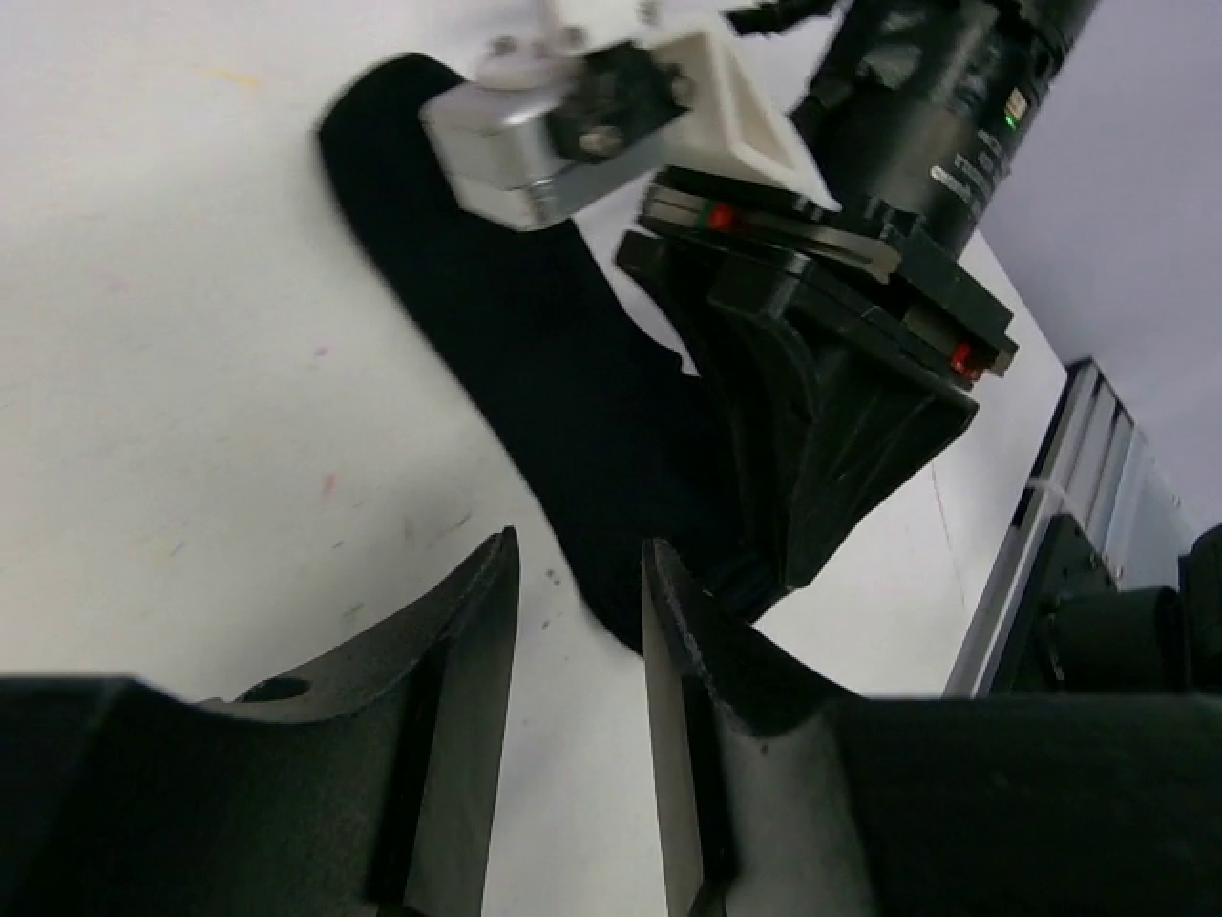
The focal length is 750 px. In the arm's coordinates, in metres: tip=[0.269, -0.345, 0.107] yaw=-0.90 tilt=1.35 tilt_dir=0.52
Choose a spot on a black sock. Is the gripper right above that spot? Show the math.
Black sock: pixel (617, 440)
Going straight down, the gripper lands at: (407, 627)
Offset right in the picture ≈ 0.068 m
Offset up in the picture ≈ 0.078 m
Picture right, in the arm's axes = (cos(yaw), sin(yaw)) = (cos(-0.90), sin(-0.90)) = (0.622, -0.783)
Picture up, in the arm's axes = (-sin(yaw), cos(yaw)) = (0.783, 0.622)
Move = offset right · picture right + offset up · picture up = 0.068 · (0.622, -0.783) + 0.078 · (0.783, 0.622) = (0.103, -0.005) m
Goal = tip + move = (0.269, -0.345) + (0.103, -0.005) = (0.372, -0.350) m
Distance to move = √(0.103² + (-0.005)²) = 0.103 m
Lined up (within 0.02 m)? 0.103 ≥ 0.02, so no
